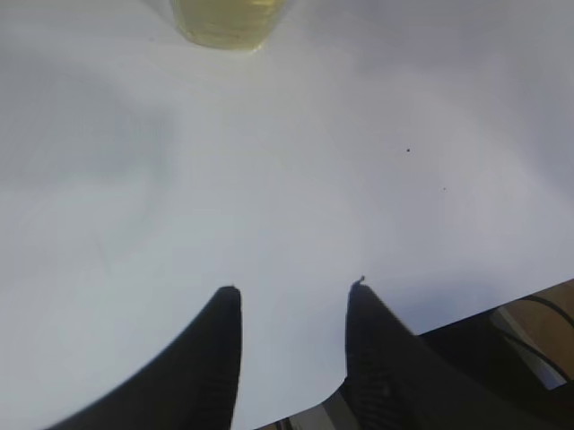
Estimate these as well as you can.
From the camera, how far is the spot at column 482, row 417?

about 6.3 centimetres

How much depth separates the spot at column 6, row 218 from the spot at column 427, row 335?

about 6.1 centimetres

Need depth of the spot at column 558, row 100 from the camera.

about 33.6 centimetres

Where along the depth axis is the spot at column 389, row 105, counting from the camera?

about 31.5 centimetres

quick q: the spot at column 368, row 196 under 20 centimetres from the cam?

no

